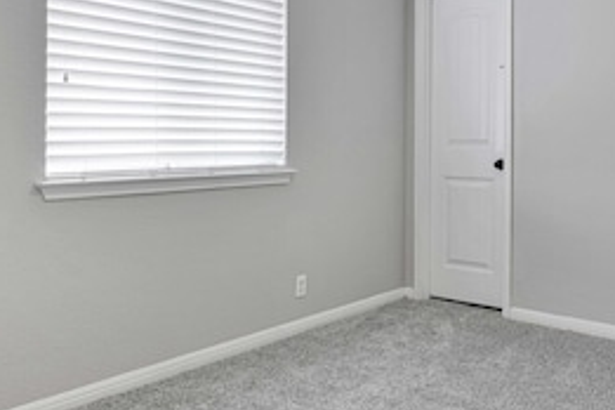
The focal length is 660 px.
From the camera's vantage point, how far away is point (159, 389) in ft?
10.3

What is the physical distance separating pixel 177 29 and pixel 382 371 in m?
1.88

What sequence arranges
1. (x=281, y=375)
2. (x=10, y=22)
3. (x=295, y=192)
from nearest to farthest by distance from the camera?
(x=10, y=22) < (x=281, y=375) < (x=295, y=192)

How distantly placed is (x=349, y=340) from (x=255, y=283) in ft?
1.94

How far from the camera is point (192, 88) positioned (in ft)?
10.9

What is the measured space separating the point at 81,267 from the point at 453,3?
272 cm

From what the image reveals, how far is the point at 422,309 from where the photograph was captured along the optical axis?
4231 mm

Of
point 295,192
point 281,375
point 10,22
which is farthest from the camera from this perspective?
point 295,192

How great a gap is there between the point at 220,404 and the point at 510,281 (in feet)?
6.22

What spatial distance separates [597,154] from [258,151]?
1.88 meters

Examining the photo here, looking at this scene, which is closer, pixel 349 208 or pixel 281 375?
pixel 281 375

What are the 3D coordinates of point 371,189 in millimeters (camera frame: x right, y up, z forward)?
(434, 102, 4265)

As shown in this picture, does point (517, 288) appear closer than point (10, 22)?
No

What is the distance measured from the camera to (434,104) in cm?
436

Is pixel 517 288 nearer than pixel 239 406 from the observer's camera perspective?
No

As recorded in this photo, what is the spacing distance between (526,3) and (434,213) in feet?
4.95

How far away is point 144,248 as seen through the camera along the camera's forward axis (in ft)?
10.5

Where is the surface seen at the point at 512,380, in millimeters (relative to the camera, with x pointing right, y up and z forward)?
(955, -807, 2989)

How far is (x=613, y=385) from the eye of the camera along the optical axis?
9.30 ft

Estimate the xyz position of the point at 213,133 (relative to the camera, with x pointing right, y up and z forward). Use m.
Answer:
(-0.43, 0.37, 3.43)

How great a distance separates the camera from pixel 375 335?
3.75 metres

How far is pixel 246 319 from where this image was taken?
11.9ft

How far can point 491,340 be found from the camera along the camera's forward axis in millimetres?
3576
